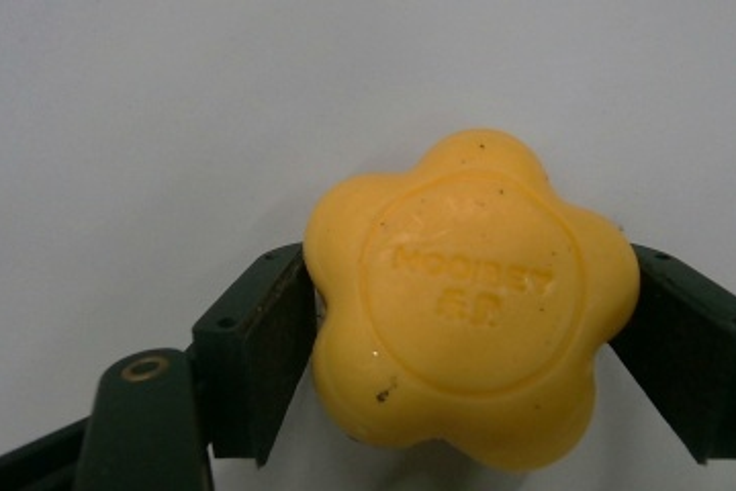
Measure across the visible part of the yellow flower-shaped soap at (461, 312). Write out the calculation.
Physical size ≈ 4.8 cm
Opposite edges: (438, 437), (497, 132)
Size in the image = √((497 - 438)² + (437 - 132)²) = 311 px
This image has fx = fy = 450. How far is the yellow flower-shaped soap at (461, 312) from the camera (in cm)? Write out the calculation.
Distance = focal length · physical size / size in the image = 450 · 4.8 / 311 = 6.9 cm
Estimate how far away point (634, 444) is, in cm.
10.2
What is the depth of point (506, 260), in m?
0.07
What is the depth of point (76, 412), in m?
0.10
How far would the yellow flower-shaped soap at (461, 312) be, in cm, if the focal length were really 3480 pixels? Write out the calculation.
Distance = focal length · physical size / size in the image = 3480 · 4.8 / 311 = 53.7 cm
